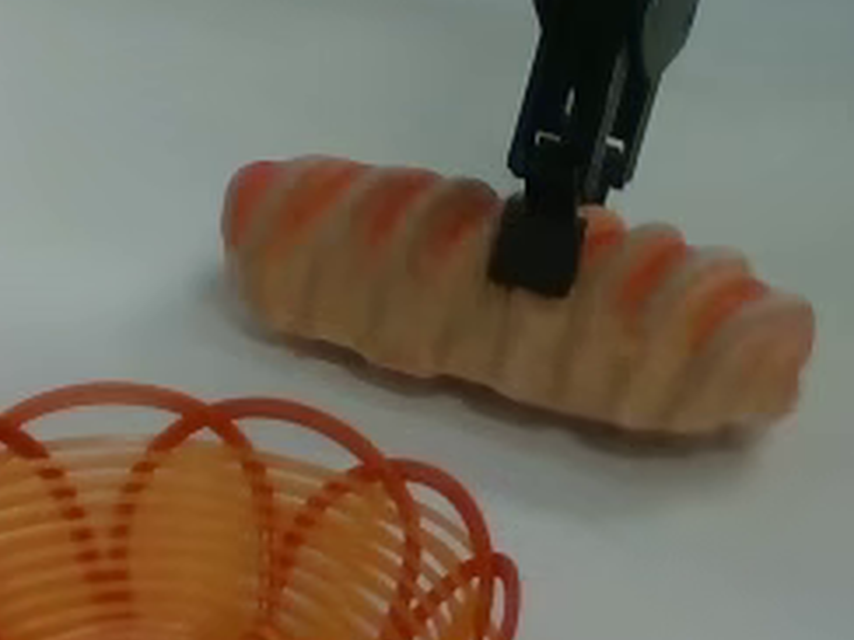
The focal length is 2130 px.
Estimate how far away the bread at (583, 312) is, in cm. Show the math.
Physical size ≈ 13.6 cm
Edges: (224, 223), (798, 366)
Size in pixels = √((798 - 224)² + (366 - 223)²) = 592 px
Depth = focal length · physical size / size in pixels = 2130 · 13.6 / 592 = 48.9 cm
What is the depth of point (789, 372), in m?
0.45
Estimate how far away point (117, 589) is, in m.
0.37
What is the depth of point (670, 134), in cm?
63.3
